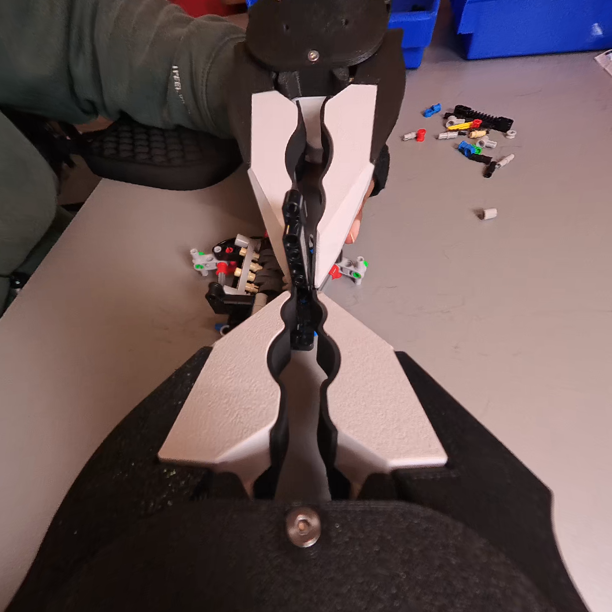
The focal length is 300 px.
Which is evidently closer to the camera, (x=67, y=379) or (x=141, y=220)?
(x=67, y=379)

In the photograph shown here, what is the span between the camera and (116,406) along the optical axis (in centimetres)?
17.8

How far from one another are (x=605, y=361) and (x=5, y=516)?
0.332 meters

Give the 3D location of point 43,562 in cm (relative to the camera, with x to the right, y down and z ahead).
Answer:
(-4.3, 4.2, 4.6)

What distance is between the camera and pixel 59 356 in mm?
203

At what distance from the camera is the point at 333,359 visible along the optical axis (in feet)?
0.319

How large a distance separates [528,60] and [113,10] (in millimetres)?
418

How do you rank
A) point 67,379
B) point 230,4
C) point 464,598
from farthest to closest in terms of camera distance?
point 230,4
point 67,379
point 464,598

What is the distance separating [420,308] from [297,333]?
89 millimetres

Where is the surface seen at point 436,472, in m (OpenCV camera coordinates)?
(0.027, 0.035, 0.060)

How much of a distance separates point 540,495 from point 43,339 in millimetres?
314

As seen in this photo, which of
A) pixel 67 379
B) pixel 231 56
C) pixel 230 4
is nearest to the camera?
pixel 67 379

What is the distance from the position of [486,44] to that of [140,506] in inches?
19.40

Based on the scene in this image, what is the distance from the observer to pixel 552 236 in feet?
0.680

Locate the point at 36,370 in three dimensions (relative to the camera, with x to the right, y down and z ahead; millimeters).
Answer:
(-184, 45, 199)

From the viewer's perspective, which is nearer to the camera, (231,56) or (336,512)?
(336,512)

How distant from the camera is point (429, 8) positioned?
1.470 feet

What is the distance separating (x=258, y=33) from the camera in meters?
0.162

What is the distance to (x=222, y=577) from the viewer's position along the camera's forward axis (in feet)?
0.137

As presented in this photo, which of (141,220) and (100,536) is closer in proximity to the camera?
(100,536)

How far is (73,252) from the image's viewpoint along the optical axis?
0.261m

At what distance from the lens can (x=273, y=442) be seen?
0.069m

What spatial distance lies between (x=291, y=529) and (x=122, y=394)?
0.575 feet
